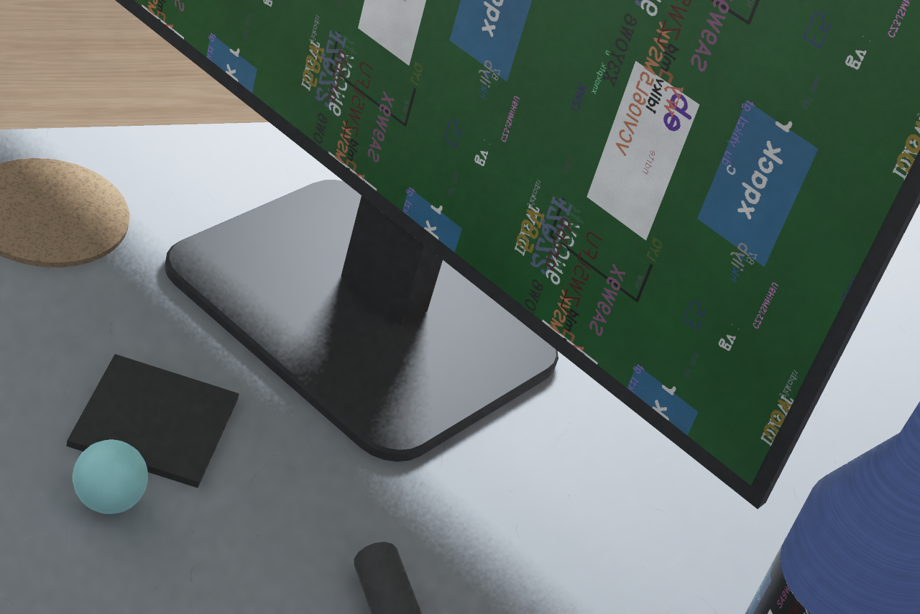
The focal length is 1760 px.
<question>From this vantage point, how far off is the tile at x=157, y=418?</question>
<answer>100.9 centimetres.</answer>
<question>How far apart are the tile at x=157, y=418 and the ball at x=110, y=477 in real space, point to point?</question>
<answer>8.6 centimetres.</answer>
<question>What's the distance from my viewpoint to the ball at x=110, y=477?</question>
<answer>92.8 centimetres.</answer>
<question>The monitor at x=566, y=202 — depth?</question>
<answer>96.3 centimetres.</answer>
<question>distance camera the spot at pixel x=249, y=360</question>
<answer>107.0 centimetres.</answer>
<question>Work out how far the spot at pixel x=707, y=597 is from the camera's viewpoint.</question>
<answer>101.3 centimetres.</answer>
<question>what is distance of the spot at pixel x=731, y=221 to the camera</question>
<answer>89.2 centimetres.</answer>
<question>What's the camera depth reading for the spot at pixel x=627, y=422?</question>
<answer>110.9 centimetres.</answer>
